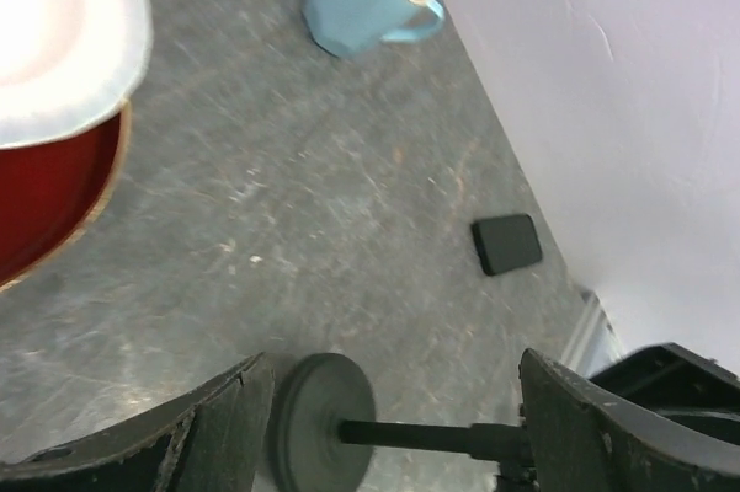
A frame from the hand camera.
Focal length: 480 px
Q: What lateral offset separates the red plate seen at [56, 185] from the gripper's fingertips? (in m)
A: 0.205 meters to the left
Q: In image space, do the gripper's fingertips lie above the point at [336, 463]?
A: yes
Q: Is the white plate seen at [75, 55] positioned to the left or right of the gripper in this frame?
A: left
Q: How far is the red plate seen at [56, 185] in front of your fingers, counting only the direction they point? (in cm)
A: roughly 15.4 centimeters
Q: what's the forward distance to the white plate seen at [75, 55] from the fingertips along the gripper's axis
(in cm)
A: roughly 19.4 centimeters
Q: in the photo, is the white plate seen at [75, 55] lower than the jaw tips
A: no
